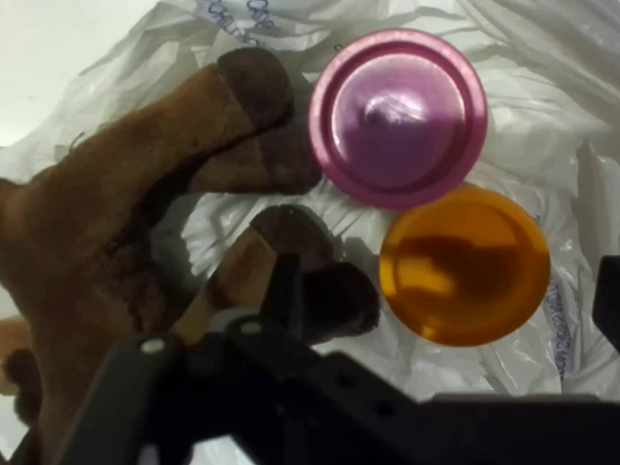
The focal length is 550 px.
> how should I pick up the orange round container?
Grip gently by its sides
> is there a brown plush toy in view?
Yes, on the left
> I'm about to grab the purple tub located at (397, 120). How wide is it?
51mm.
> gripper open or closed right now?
Open
